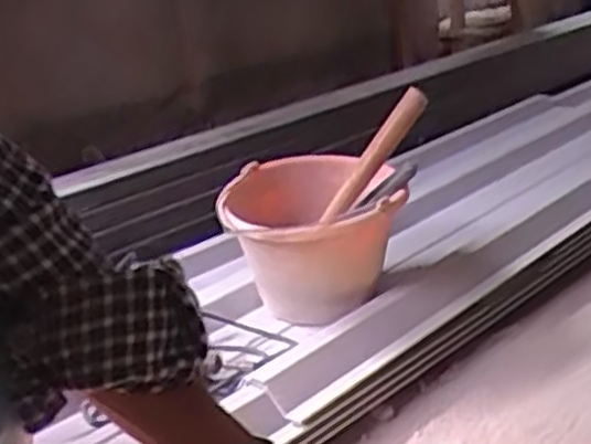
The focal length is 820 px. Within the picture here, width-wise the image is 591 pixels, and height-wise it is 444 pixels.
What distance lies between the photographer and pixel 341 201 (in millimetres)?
1143

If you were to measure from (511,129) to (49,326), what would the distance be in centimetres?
160.7

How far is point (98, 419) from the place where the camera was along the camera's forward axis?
3.023 ft

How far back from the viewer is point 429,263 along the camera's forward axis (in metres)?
1.222

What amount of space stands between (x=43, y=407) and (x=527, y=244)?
0.949 meters

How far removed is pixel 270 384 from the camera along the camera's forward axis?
3.077 ft

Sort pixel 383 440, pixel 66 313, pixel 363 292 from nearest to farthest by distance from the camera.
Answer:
pixel 66 313 < pixel 383 440 < pixel 363 292

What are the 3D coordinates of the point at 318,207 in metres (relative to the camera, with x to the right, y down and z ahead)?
(0.032, -0.021, 1.146)

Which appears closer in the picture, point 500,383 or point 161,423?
point 161,423

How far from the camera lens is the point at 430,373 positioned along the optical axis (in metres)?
1.050

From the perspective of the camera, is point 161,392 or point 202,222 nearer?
point 161,392

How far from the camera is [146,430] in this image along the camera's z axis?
1.398 ft

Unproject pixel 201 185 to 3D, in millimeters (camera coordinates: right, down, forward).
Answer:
(-183, -72, 1602)

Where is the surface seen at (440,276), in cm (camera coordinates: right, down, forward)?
(20.9, 7.9, 117.8)

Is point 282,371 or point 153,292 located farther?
point 282,371

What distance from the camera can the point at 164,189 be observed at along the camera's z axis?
160.2 cm

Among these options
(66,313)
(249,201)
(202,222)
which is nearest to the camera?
(66,313)

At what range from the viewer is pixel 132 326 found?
393 mm

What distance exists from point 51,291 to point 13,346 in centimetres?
3.2

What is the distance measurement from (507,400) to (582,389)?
0.286 ft

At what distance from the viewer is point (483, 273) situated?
1206 mm

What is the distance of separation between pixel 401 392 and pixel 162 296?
639mm

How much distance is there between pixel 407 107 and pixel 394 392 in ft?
1.168
